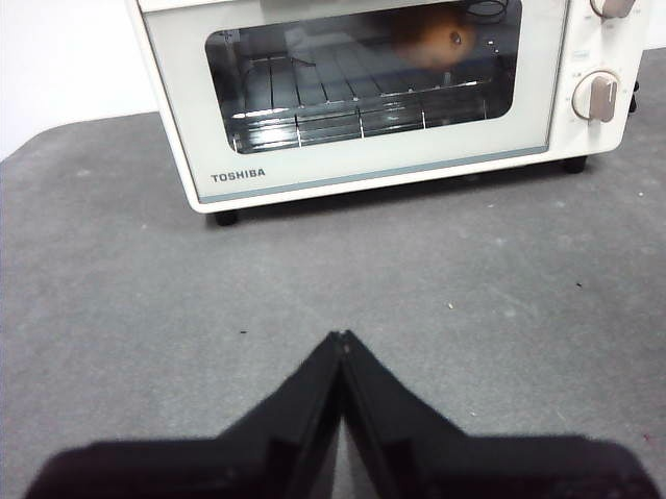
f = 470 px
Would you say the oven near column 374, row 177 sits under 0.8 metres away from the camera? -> Yes.
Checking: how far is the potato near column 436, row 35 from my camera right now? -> 33.8 centimetres.
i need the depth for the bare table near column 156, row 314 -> 32.7 centimetres.
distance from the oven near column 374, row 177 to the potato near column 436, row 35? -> 11.1 centimetres.
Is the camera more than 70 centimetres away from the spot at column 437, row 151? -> No.
